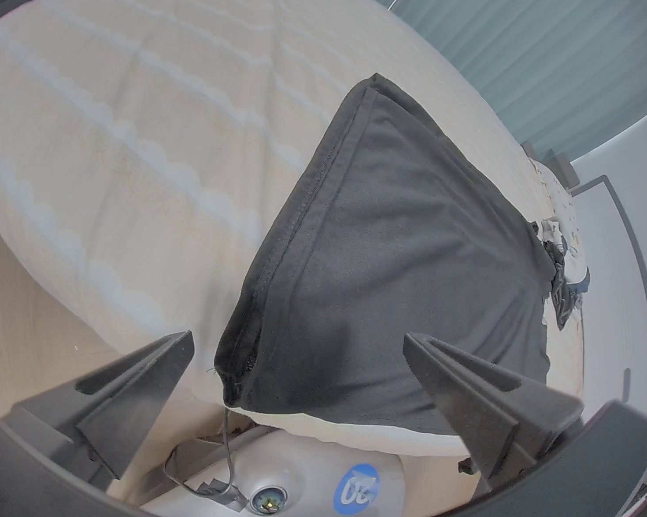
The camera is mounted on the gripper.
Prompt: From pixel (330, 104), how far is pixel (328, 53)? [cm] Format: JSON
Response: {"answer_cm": 12.9}

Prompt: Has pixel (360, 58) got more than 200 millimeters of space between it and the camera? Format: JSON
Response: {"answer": true}

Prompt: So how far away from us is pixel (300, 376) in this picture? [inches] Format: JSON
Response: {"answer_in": 5.1}

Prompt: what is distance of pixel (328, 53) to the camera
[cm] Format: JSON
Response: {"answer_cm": 24.8}

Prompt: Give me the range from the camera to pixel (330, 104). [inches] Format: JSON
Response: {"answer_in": 8.4}

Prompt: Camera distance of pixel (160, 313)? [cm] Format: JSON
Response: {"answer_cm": 10.4}

